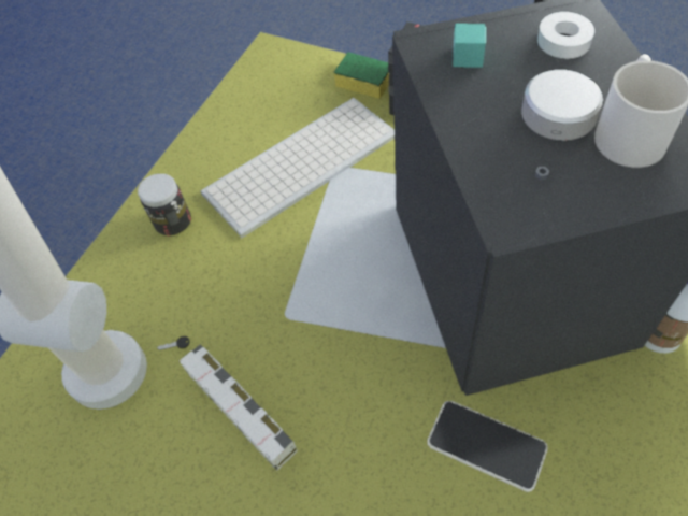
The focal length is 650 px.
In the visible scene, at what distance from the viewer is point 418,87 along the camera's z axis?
0.78 metres

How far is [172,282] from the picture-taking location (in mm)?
1093

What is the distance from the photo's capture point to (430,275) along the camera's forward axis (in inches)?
38.17

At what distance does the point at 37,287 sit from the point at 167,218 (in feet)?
1.15

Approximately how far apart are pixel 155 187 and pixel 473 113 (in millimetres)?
570

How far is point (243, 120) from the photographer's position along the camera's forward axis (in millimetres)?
1294

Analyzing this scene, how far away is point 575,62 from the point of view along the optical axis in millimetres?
789

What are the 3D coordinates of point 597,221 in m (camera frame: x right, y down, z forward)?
(0.260, -0.037, 0.653)

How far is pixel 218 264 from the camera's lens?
1.11m

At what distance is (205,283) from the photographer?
1.09 metres

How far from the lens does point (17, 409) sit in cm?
98.9

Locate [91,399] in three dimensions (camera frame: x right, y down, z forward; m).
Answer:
(-0.359, 0.202, 0.950)

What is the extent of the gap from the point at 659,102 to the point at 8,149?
2.25m

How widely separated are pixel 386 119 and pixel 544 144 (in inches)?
23.06

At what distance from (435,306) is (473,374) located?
0.14 metres

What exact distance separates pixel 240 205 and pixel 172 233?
0.12 metres

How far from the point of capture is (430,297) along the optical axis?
1.01m

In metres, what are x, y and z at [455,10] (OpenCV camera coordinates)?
(0.451, -1.004, 2.607)
